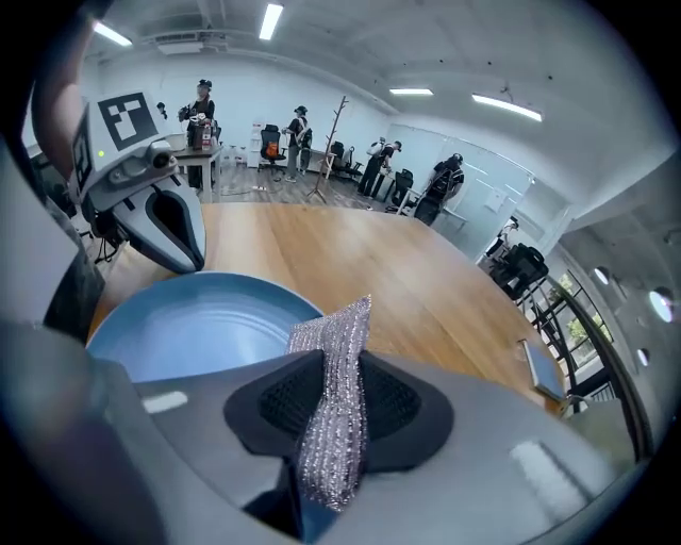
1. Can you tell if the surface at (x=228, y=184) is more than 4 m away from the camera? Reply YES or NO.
NO
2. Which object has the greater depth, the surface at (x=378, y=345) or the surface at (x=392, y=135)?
surface at (x=392, y=135)
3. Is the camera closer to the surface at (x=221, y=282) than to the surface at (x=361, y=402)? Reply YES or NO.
NO
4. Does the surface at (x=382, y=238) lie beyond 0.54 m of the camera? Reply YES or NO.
NO
